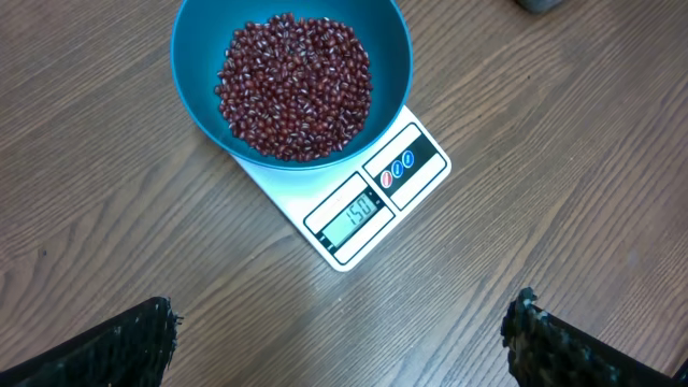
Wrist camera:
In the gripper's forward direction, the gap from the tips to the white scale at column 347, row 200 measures 20.9 cm.
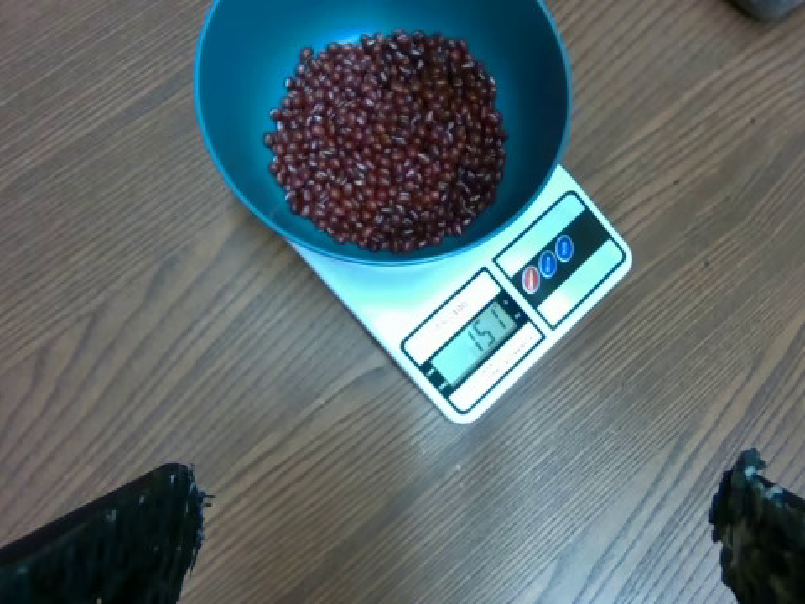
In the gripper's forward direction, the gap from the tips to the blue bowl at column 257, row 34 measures 22.4 cm.
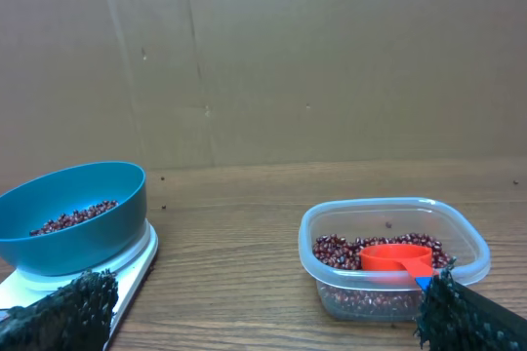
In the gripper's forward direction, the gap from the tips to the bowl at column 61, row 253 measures 16.4 cm.
